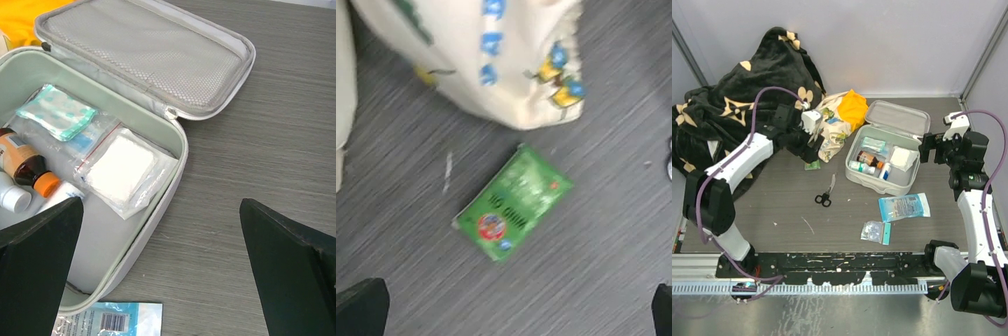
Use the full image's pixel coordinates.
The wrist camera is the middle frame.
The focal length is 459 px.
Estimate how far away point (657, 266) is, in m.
0.28
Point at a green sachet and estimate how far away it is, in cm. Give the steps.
Position in the image: (511, 204)
Edges: (477, 244), (547, 163)
Apparent size = sqrt((547 - 477)**2 + (244 - 163)**2) = 107 px
Actual size ~ 5.8 cm
Depth = focal length * actual size / apparent size = 459 * 5.8 / 107 = 24.9 cm
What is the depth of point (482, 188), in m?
0.26
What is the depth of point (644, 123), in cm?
25.7
